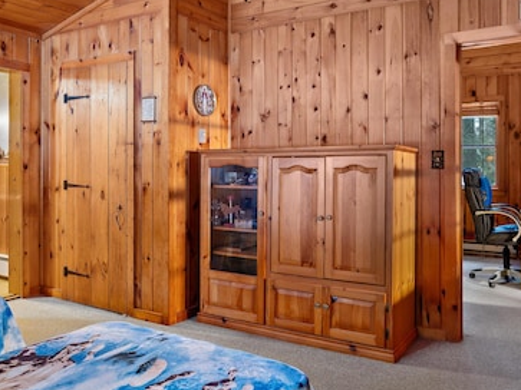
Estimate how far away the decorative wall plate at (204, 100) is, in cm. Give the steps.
Edge pixels: (204, 84), (204, 116)
Real size ≈ 26.5 cm
Size in the image = 116 - 84 = 32 px
Focal length ≈ 470 px
Depth = focal length × real size / size in the image = 470 × 26.5 / 32 = 389.2 cm
